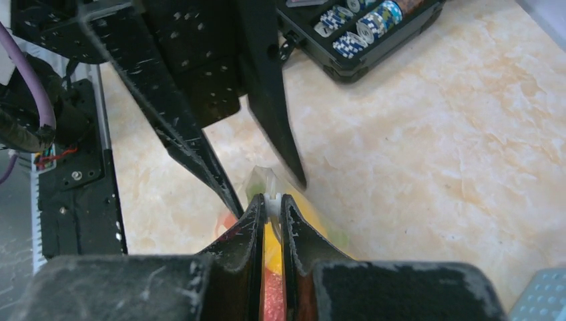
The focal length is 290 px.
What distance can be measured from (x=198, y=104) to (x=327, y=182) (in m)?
0.252

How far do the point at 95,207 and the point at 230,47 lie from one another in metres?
0.382

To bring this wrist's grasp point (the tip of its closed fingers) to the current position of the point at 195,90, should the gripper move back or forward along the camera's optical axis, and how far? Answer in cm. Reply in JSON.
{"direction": "forward", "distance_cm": 2.8}

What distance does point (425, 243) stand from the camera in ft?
1.177

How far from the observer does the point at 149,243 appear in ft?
1.310

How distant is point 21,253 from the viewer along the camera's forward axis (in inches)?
16.12

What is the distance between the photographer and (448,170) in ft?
1.269

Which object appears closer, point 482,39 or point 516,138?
point 516,138

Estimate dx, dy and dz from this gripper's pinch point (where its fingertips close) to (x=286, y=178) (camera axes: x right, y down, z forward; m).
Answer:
(0.008, 0.003, 0.262)

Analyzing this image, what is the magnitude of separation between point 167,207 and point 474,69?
0.503 metres

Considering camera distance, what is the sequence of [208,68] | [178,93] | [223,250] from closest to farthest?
[223,250] → [178,93] → [208,68]

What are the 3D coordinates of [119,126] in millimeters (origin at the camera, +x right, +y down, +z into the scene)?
(-271, -59, 473)

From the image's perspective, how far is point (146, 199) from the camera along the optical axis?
0.423 metres

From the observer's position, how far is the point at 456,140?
1.312 feet

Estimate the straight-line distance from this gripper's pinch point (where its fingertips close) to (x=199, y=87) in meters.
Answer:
0.086

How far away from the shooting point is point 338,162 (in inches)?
16.07

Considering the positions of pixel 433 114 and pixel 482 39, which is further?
pixel 482 39

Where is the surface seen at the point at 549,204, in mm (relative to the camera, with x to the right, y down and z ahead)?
(334, 52, 358)

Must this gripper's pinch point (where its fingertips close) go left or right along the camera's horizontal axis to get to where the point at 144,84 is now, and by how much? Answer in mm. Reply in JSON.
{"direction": "left", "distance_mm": 61}

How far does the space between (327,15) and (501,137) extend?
30.4cm

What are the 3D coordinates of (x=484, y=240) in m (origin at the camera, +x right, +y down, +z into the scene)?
(0.249, 0.096, 0.352)

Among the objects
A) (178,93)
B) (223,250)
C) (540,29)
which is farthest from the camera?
(540,29)

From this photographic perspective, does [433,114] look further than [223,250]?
Yes

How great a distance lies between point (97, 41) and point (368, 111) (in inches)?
14.72

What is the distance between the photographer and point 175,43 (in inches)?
5.84

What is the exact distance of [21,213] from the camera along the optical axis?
0.432 metres

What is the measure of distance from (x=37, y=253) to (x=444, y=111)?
0.619m
